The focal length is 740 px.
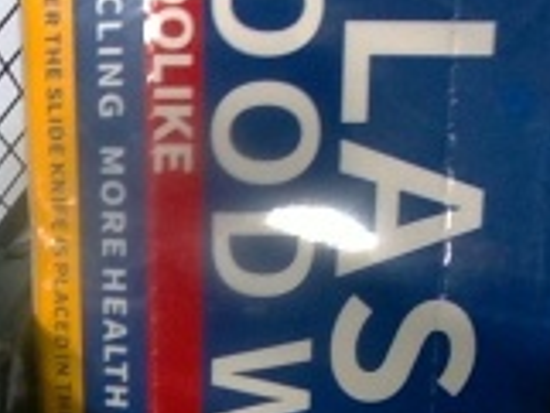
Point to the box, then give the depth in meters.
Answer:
(360, 192), 0.062 meters

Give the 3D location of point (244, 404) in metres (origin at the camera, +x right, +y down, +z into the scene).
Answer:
(-0.003, 0.017, 0.063)

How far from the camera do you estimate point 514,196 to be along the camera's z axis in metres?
0.063

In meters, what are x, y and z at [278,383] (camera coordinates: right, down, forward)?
(0.000, 0.015, 0.063)

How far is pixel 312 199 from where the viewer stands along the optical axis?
61mm

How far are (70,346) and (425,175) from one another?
0.033 meters

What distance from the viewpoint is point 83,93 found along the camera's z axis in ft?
0.192

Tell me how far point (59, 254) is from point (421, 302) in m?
0.031

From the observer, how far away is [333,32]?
59 mm

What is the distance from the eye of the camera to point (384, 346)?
6.4 centimetres

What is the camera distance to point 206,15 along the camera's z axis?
0.058 m

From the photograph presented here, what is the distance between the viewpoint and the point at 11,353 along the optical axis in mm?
60

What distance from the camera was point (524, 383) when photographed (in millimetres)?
66
